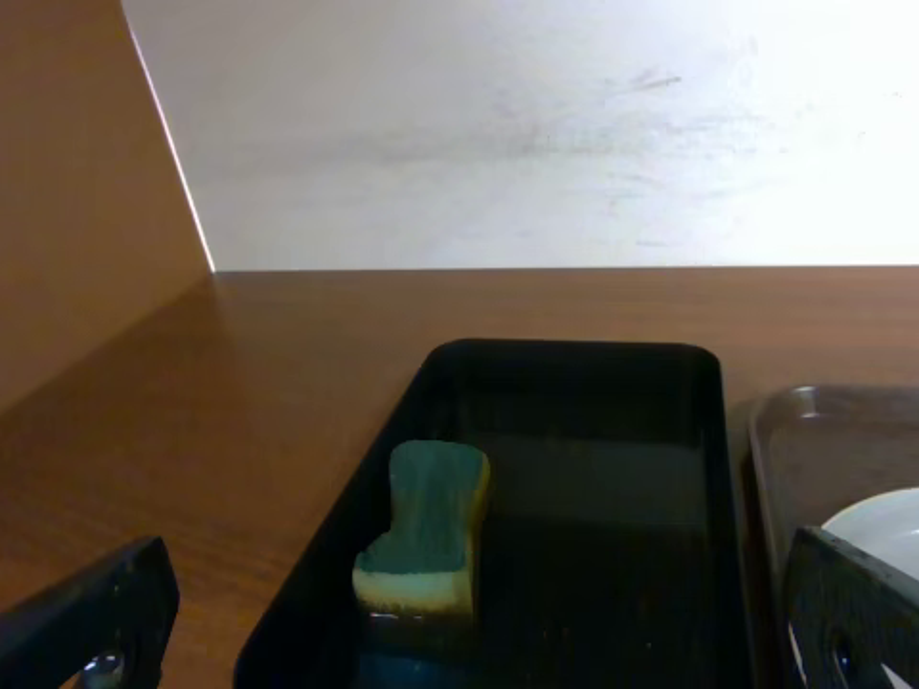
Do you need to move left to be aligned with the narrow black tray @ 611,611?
No
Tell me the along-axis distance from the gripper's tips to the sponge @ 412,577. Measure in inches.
5.2
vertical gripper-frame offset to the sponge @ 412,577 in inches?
down 5.5
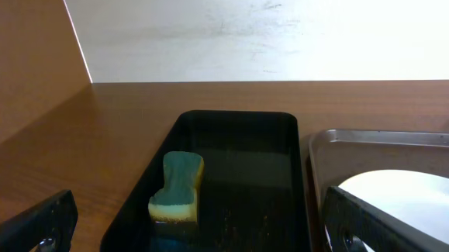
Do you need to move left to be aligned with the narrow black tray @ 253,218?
No
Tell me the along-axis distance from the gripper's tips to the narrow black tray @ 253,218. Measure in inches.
5.2
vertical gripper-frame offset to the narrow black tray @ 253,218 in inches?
down 6.3
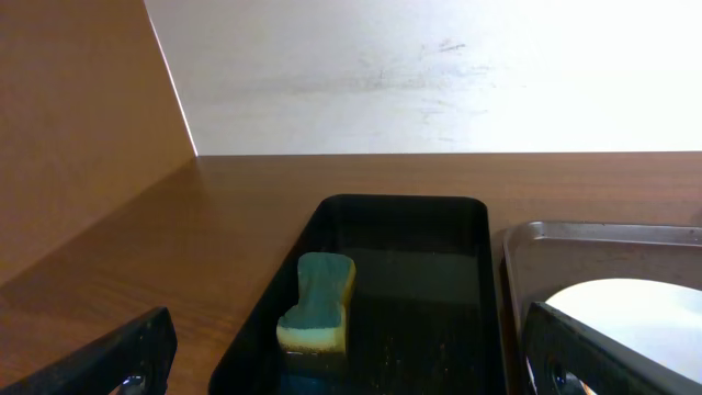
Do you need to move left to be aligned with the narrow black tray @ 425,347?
No
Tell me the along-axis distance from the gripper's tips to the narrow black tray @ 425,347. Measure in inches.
5.2
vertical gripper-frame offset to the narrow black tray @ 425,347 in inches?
down 6.3
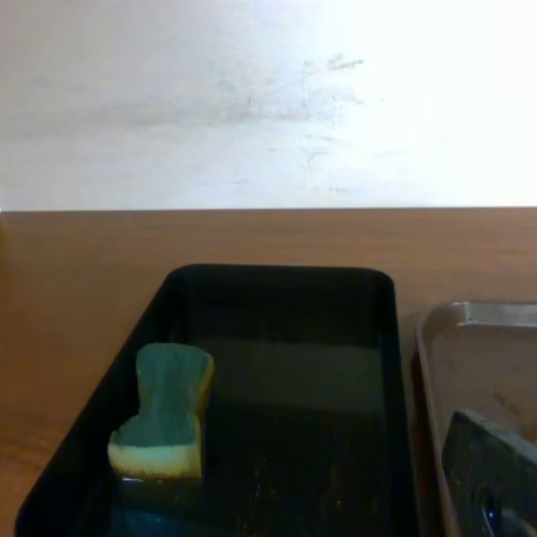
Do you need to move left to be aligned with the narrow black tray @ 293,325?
No
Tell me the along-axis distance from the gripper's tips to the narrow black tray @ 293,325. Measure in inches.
10.8
